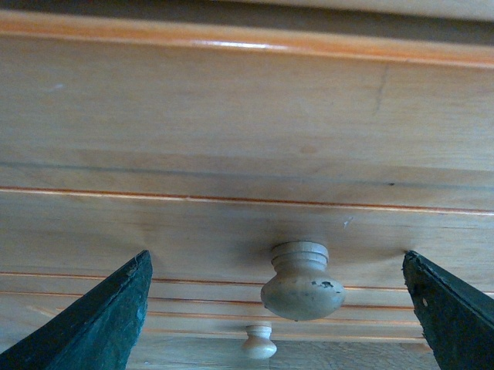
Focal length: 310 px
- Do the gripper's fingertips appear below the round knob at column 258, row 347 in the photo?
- no
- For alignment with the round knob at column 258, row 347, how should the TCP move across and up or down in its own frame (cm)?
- left: 0.1 cm, down: 13.5 cm
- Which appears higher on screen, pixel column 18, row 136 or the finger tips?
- pixel column 18, row 136
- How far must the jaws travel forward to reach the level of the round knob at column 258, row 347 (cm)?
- 5.5 cm
